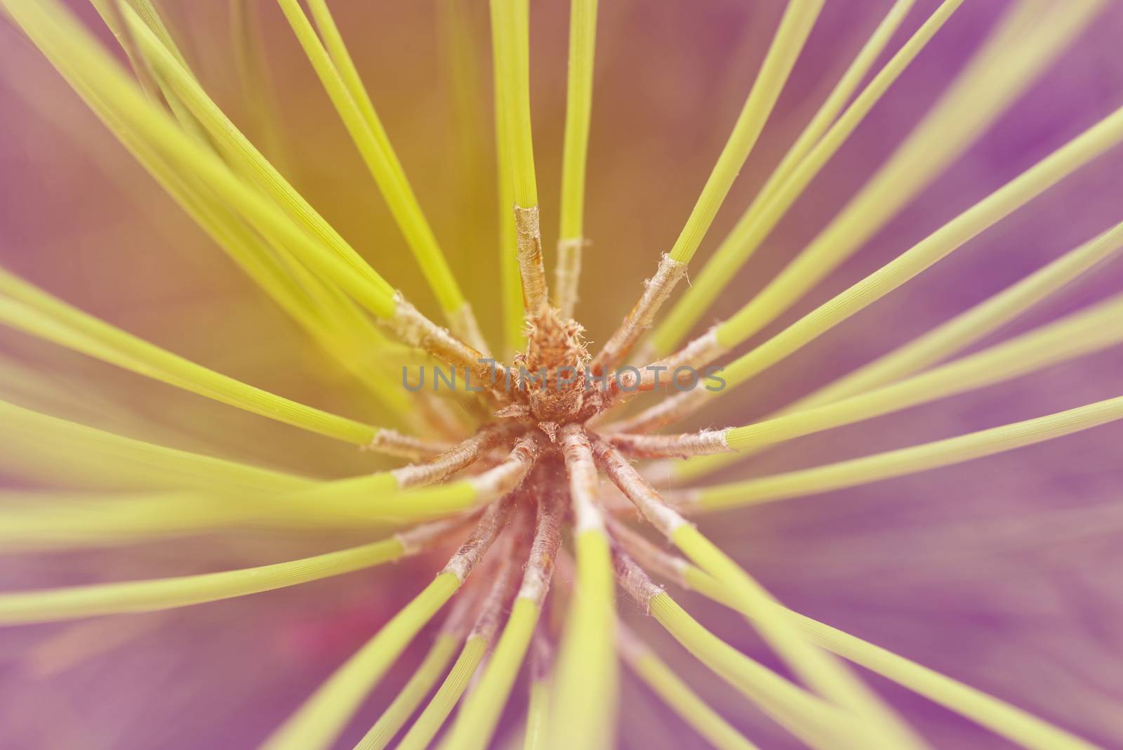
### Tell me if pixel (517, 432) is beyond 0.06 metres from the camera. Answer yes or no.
Yes

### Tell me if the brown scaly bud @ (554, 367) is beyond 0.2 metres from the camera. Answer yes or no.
No

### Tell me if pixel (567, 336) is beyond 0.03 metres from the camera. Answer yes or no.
Yes

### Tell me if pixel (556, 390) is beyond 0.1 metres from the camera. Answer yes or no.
No

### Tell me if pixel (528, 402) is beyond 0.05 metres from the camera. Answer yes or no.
Yes

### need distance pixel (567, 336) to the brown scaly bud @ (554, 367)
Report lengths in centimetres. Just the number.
0.3

